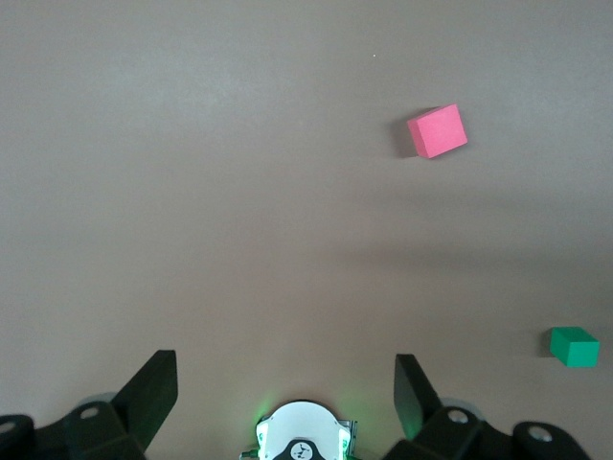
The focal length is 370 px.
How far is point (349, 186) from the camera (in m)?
0.620
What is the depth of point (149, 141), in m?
0.611
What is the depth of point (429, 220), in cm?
63.1
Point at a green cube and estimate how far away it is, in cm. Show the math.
Pixel: (573, 347)
Edges: (574, 327), (574, 366)
Size in pixels = 366 - 327 = 39 px
Actual size ≈ 7.0 cm
Distance from the camera = focal length · actual size / size in pixels = 370 · 7.0 / 39 = 66.4 cm
